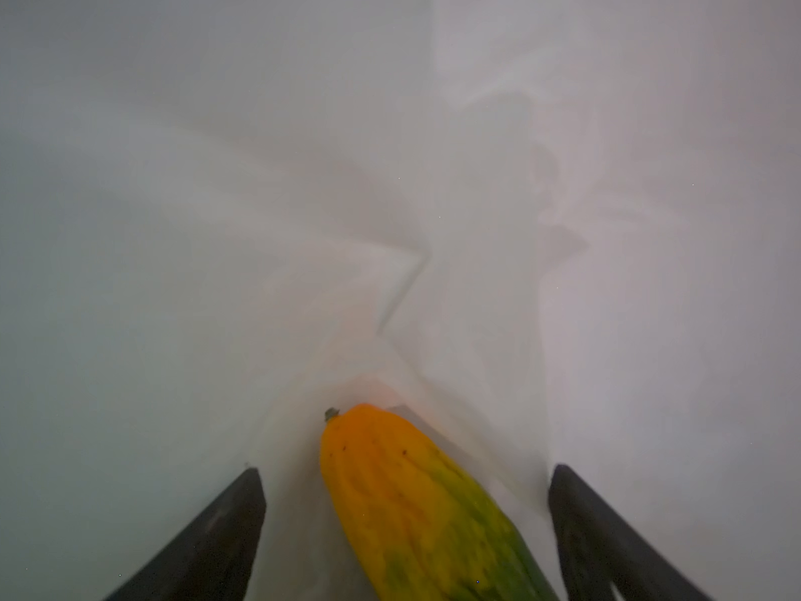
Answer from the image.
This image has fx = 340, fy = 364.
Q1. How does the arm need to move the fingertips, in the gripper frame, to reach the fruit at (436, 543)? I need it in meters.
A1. 0.009 right, 0.015 down, 0.006 back

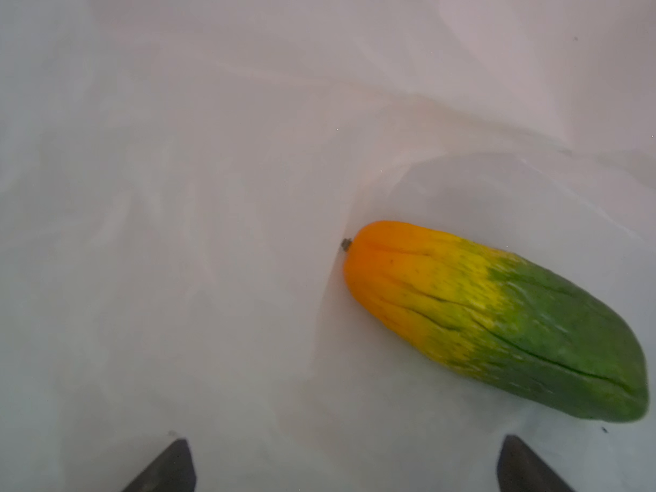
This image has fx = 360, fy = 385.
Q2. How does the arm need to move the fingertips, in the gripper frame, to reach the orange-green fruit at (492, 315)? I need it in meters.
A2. 0.055 right, 0.010 up, 0.048 forward

